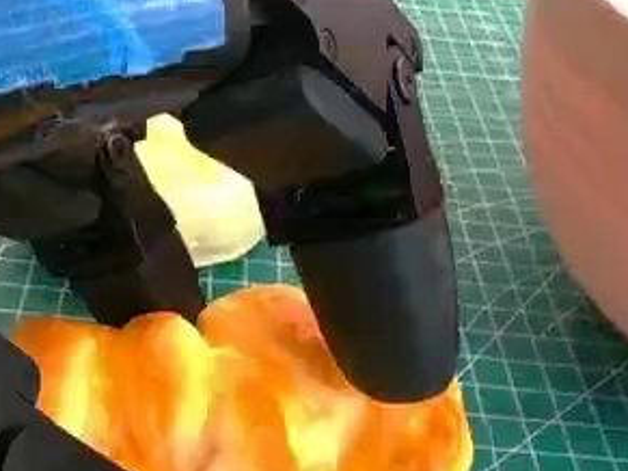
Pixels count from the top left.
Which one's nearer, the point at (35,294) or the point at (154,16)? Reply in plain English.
the point at (154,16)

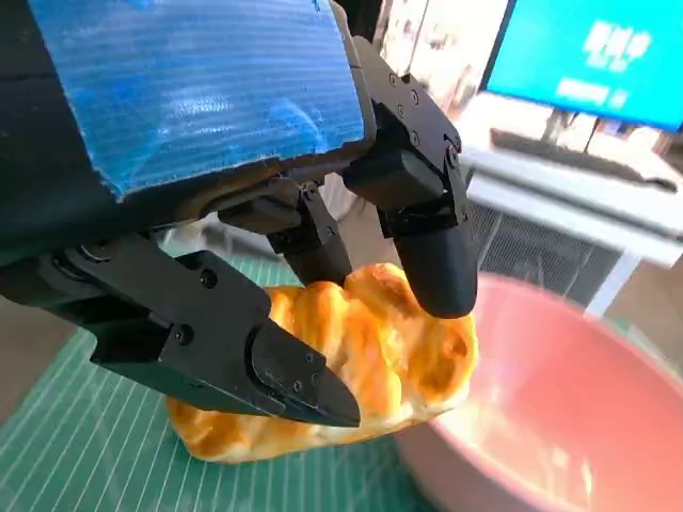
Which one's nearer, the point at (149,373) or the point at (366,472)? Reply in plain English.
the point at (149,373)

